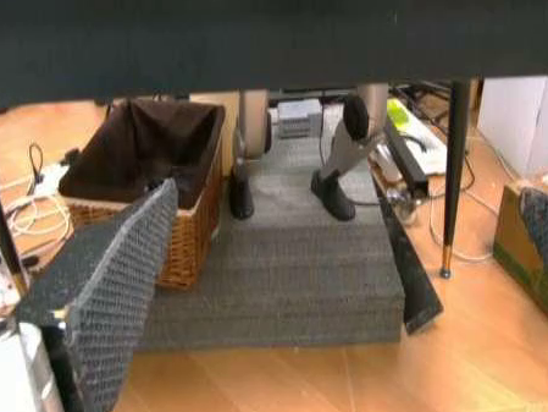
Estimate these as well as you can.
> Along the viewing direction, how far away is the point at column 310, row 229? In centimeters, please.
Somewhere near 118.4 cm.
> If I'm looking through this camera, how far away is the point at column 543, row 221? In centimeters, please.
Roughly 11.6 cm from the viewpoint.
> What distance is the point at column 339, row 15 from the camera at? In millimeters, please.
Its depth is about 143 mm.
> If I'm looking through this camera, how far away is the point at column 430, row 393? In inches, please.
I'd say 35.7 in.
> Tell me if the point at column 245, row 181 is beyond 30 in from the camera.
yes
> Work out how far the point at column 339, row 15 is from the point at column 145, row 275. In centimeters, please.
About 9.6 cm apart.
